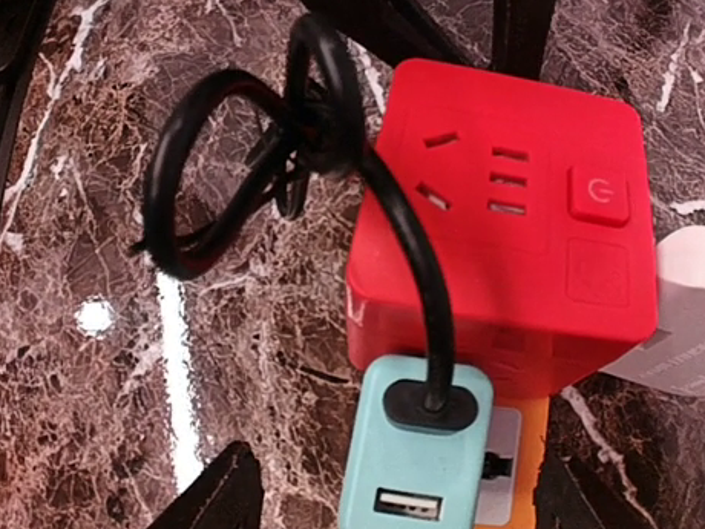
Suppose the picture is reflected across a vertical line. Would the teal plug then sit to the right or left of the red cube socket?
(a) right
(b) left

a

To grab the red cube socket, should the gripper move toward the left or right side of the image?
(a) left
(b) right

b

